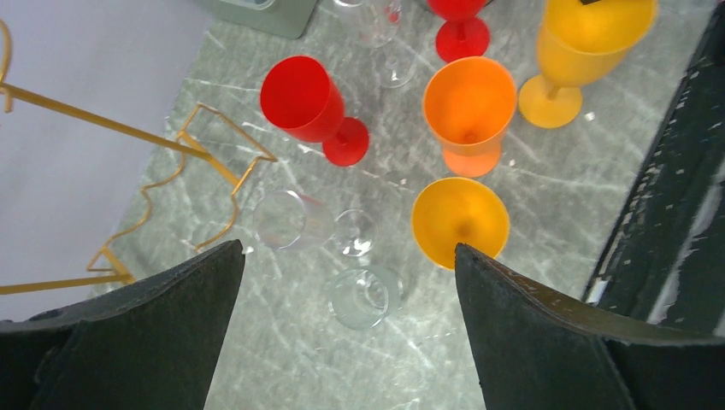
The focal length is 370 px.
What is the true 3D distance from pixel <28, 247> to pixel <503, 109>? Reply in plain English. 689 millimeters or so.
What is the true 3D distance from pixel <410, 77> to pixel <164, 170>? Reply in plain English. 452 millimeters or so.
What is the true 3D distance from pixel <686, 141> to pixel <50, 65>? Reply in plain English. 798 millimeters or so.
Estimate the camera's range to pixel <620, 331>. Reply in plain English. That's 64 millimeters.
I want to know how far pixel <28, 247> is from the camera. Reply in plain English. 553 millimeters from the camera.
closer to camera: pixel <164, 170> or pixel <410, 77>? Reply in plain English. pixel <410, 77>
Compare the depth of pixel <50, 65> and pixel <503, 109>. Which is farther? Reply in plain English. Pixel <50, 65> is further away.
